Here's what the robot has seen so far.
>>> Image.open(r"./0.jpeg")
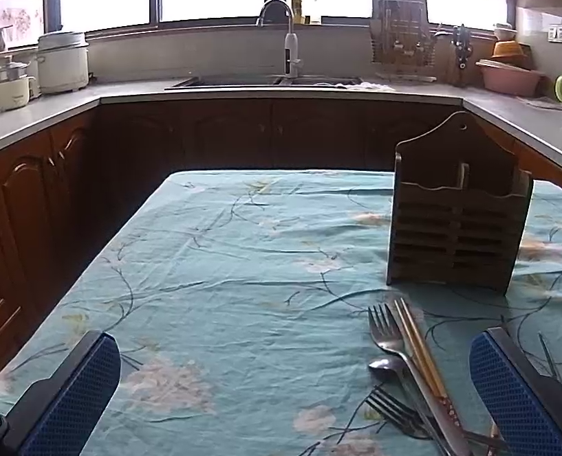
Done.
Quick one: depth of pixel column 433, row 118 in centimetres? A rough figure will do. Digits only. 149
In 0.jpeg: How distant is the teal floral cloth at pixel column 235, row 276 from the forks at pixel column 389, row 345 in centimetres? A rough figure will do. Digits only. 19
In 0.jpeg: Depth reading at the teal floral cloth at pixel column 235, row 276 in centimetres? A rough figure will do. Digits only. 48
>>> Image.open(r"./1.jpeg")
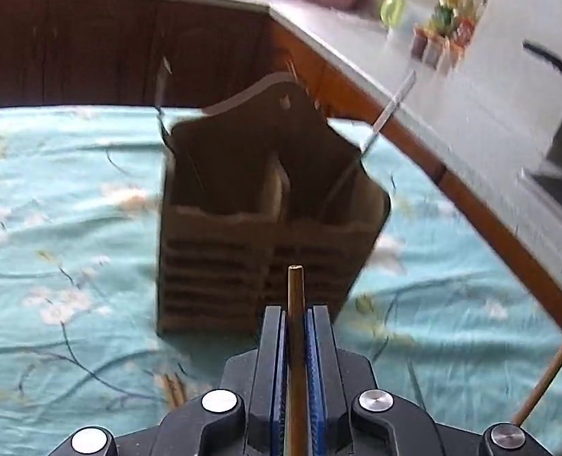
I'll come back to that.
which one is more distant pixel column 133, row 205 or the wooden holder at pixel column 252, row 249 pixel column 133, row 205
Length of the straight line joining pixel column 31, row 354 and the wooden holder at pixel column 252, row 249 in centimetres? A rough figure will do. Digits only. 19
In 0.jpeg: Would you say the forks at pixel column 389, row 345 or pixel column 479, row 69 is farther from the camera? pixel column 479, row 69
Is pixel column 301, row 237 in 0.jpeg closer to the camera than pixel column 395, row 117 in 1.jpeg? yep
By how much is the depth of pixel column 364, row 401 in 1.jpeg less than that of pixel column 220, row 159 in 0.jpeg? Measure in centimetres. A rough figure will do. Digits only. 154
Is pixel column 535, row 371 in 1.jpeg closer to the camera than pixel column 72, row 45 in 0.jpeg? yep
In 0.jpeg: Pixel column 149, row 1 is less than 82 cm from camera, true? nope
